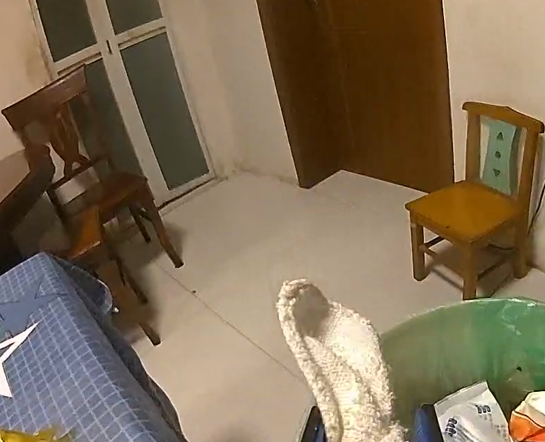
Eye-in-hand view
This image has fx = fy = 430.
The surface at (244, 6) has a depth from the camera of 1703 mm.
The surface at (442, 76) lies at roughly 1142 mm from the camera.
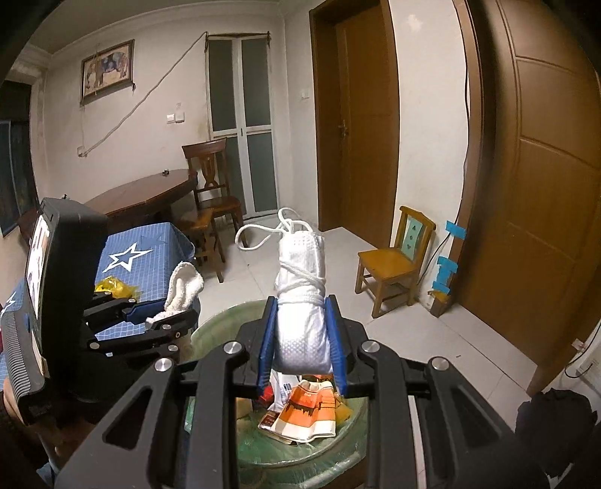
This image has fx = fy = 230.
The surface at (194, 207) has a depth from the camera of 1882 mm.
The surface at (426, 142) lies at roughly 885 mm from the camera.
